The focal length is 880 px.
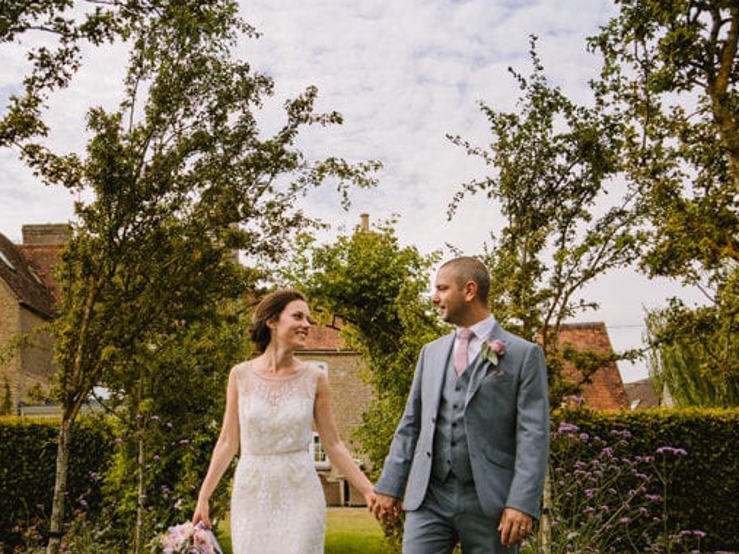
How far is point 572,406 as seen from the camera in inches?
342

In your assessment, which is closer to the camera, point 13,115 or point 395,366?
point 13,115

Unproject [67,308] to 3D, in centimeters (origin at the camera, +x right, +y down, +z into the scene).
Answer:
(-276, 29, 784)

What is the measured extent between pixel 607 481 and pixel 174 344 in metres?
5.41

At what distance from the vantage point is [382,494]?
4853 millimetres

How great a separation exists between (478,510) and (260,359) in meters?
1.56

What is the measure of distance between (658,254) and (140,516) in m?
7.59

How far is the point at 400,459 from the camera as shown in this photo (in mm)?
4953

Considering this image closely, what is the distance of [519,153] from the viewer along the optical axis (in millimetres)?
8088

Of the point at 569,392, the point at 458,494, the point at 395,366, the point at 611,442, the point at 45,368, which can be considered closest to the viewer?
the point at 458,494

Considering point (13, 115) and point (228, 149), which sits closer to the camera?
point (13, 115)

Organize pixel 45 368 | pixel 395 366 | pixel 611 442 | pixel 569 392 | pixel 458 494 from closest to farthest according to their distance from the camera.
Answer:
pixel 458 494, pixel 569 392, pixel 395 366, pixel 611 442, pixel 45 368

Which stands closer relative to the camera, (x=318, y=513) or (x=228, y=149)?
(x=318, y=513)

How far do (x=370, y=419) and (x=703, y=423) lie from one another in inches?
227

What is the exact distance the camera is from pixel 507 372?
15.2ft

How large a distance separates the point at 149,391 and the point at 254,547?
6.71 meters

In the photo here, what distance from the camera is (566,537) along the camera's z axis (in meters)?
7.12

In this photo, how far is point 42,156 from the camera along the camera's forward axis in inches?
208

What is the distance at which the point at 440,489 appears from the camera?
465cm

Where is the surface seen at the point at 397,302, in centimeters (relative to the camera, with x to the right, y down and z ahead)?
(37, 36, 1254)

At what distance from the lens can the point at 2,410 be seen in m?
23.5

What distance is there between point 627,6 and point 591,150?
3.05 m

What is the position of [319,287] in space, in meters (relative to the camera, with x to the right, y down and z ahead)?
(-0.80, 0.18, 13.90)
